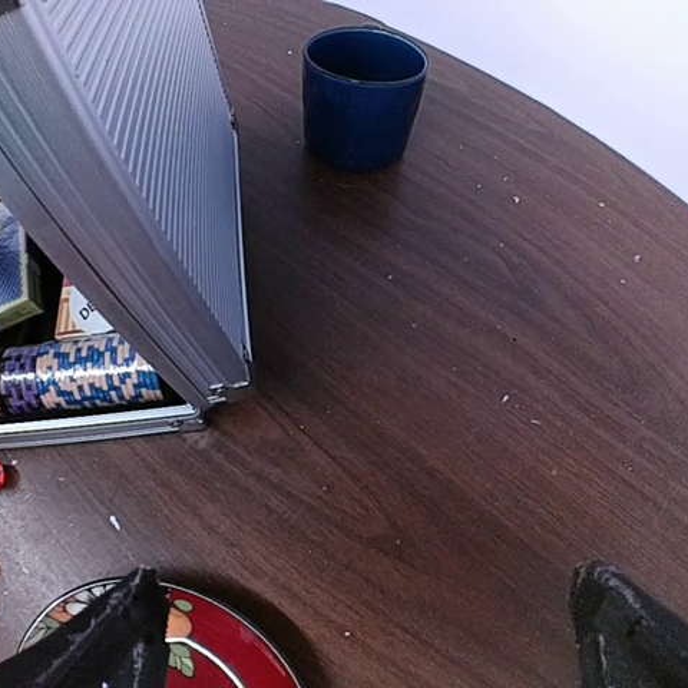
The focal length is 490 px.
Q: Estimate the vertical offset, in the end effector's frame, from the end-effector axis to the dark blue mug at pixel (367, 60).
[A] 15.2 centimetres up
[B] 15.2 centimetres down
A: A
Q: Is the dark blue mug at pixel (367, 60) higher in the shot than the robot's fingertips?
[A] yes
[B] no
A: A
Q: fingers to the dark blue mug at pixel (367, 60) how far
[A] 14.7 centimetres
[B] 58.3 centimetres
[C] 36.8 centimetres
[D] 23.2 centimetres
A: C
